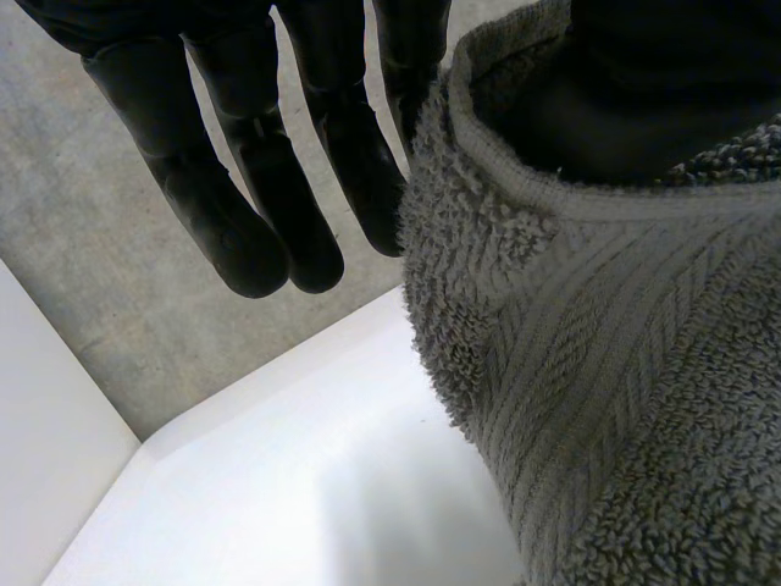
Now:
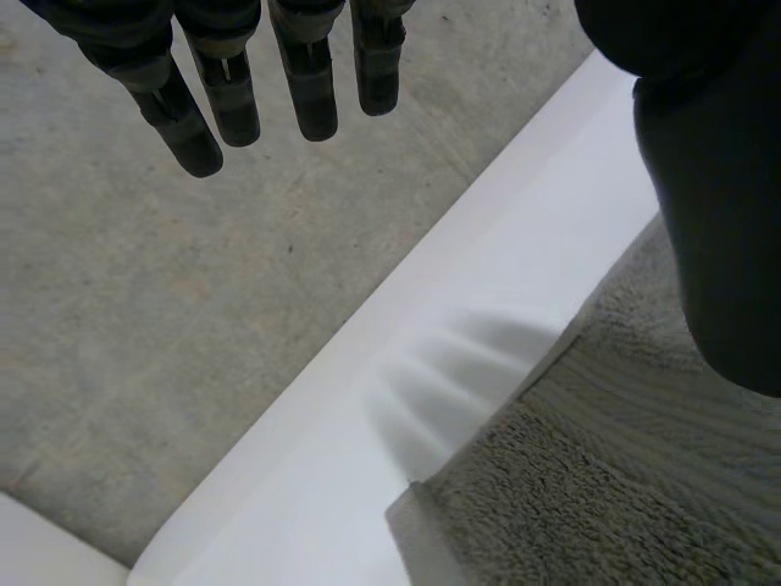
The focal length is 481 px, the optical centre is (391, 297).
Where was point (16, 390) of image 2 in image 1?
[103, 280]
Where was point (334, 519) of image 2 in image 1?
[311, 427]
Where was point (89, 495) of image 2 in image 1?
[129, 376]
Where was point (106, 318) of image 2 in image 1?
[183, 246]
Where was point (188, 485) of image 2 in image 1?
[202, 393]
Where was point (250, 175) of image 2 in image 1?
[323, 170]
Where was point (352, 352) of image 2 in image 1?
[359, 328]
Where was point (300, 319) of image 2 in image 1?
[327, 293]
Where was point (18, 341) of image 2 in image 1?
[117, 244]
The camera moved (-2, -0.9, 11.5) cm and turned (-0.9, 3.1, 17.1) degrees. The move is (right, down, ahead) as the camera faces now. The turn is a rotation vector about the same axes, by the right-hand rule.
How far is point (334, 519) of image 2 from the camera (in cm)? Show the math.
Same point in image 1: (311, 427)
Lens distortion: small
With the camera's turn undone = (311, 427) rotated by (0.9, -3.1, -17.1) degrees = (326, 442)
Disparity in y = 442 − 519 = -77 px
Pixels from centre = 442 − 297 = 145 px
Depth = (focal length × move down − pixels from centre × move ahead) ÷ disparity = (481 × (-0.9) − 145 × 11.5) ÷ (-77) = (-432.9 − 1667.5) ÷ (-77) = -2100.4 ÷ (-77) = 27.3 cm
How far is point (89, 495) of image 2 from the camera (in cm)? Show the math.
Same point in image 1: (129, 376)
Lens distortion: small
With the camera's turn undone = (129, 376) rotated by (0.9, -3.1, -17.1) degrees = (131, 450)
Disparity in y = 450 − 495 = -45 px
Pixels from centre = 450 − 297 = 153 px
Depth = (focal length × move down − pixels from centre × move ahead) ÷ disparity = (481 × (-0.9) − 153 × 11.5) ÷ (-45) = (-432.9 − 1759.5) ÷ (-45) = -2192.4 ÷ (-45) = 48.7 cm
